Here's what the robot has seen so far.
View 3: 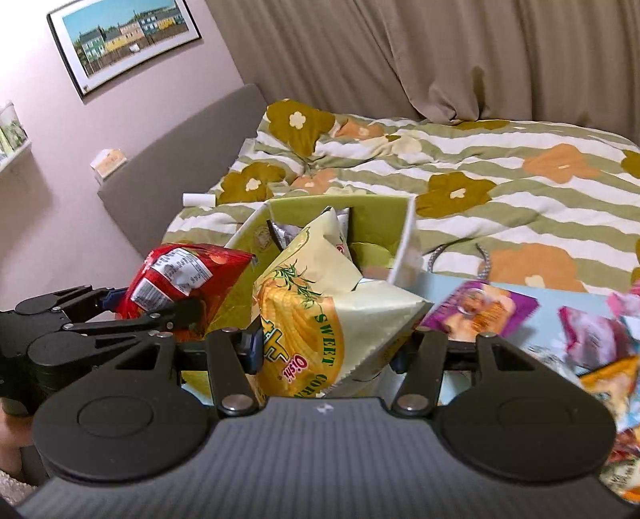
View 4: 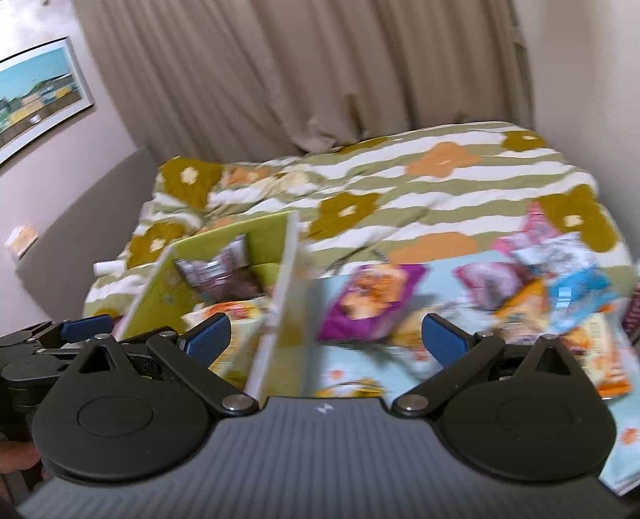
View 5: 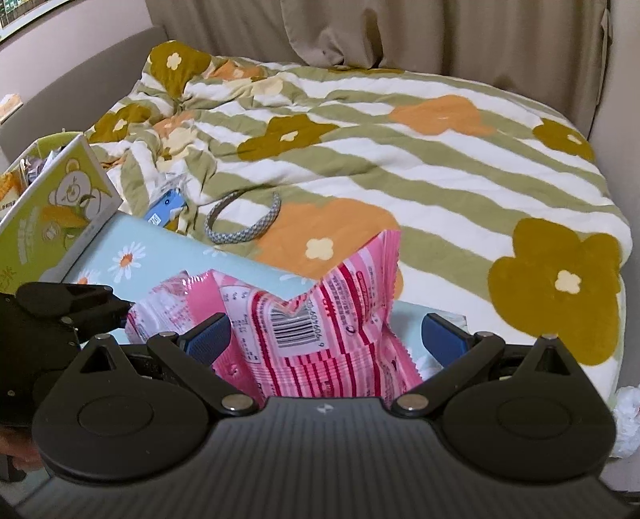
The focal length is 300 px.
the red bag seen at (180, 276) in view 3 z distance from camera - 0.197 m
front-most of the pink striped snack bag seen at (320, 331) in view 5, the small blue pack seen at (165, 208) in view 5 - The pink striped snack bag
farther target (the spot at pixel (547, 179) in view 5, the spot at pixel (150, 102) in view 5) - The spot at pixel (150, 102) in view 5
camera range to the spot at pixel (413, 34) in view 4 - 1.031 m
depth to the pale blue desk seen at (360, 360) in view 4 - 0.347 m
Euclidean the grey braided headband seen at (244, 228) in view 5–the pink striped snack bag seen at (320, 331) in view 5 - 0.441 m
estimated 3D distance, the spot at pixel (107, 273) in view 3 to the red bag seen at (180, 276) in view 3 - 1.179 m
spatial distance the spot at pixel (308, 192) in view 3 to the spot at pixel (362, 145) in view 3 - 0.287 m
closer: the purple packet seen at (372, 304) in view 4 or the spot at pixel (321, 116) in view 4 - The purple packet seen at (372, 304) in view 4
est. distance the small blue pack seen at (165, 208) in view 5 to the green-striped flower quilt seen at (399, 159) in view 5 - 0.509 m
